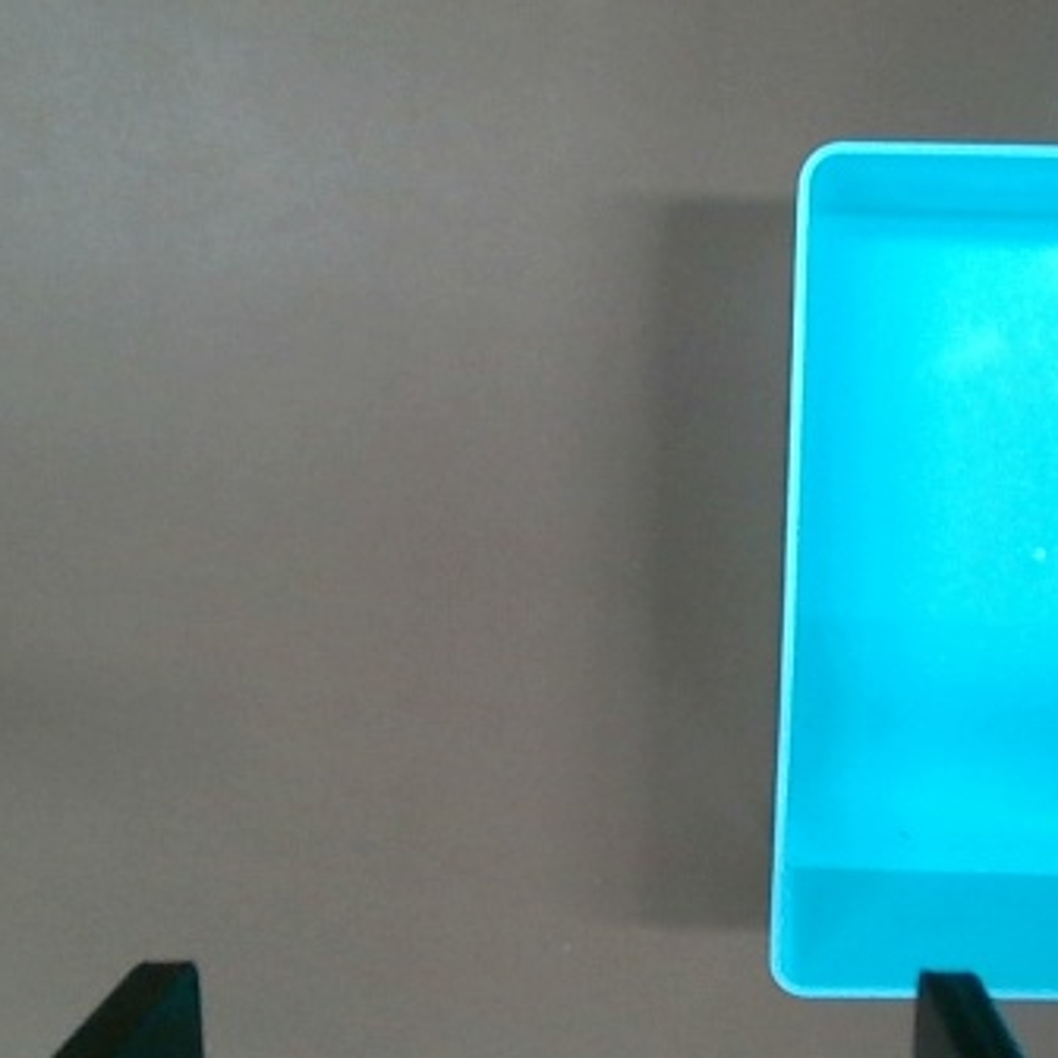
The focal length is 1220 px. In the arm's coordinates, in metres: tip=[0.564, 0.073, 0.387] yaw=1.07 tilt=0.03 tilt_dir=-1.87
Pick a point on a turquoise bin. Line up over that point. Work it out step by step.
Turquoise bin: at (791, 587)
Spot straight below the gripper: (646, 581)
Offset right in the image ~ 0.056 m
Offset up in the image ~ 0.011 m
Image right, in the arm's axes = (cos(yaw), sin(yaw)) = (cos(1.07), sin(1.07)) = (0.480, 0.877)
Image up, in the arm's axes = (-sin(yaw), cos(yaw)) = (-0.877, 0.480)
Move = offset right * image right + offset up * image up = 0.056 * (0.480, 0.877) + 0.011 * (-0.877, 0.480) = (0.017, 0.054) m
Goal = tip + move = (0.564, 0.073) + (0.017, 0.054) = (0.581, 0.127) m
Distance to move = sqrt(0.017**2 + 0.054**2) = 0.057 m
Lined up before moving (within 0.02 m)? 0.057 >= 0.02, so no
